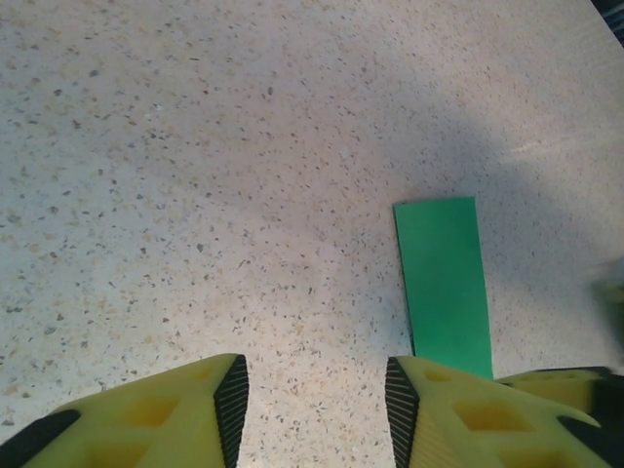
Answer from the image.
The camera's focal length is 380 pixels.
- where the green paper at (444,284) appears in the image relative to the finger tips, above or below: Above
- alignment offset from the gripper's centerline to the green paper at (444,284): Right 10 cm, down 10 cm
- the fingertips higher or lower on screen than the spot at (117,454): Higher
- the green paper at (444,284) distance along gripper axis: 19 cm
